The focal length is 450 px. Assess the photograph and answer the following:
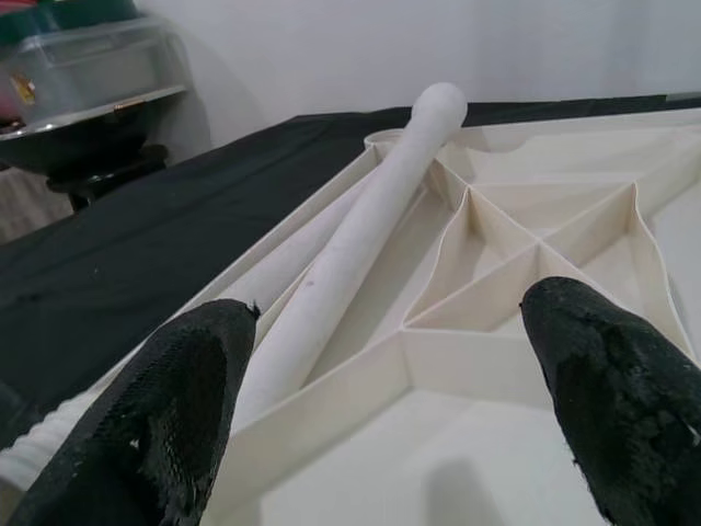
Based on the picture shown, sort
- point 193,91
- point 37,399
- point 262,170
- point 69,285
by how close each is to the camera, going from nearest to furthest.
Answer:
point 37,399 < point 69,285 < point 262,170 < point 193,91

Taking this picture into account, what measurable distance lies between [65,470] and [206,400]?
0.90 inches

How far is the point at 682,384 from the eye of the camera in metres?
0.061

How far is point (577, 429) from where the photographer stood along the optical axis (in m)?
0.078

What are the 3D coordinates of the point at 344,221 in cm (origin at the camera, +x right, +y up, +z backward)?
(-0.6, 2.5, -29.5)

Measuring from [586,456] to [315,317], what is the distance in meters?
0.169

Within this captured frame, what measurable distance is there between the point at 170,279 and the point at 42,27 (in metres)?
0.763

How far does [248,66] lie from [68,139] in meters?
0.386

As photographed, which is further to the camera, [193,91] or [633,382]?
[193,91]

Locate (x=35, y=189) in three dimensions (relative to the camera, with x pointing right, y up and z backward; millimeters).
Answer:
(-792, 175, -1099)

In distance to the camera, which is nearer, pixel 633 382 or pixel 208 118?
pixel 633 382

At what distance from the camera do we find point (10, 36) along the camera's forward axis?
0.838 m

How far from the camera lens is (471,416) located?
0.184m

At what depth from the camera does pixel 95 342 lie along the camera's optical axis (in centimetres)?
31.2

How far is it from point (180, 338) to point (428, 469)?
12.5 centimetres

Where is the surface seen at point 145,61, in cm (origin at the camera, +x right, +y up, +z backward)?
(-43.4, 41.1, -91.9)

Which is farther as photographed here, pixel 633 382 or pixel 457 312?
pixel 457 312

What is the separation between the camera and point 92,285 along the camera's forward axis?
39.6cm

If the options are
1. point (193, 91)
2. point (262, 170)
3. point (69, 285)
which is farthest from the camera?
point (193, 91)

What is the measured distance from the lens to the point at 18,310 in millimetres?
382

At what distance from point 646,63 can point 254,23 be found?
62.5 centimetres

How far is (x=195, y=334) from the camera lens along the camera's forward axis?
0.077 metres

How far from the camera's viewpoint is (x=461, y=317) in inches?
9.04
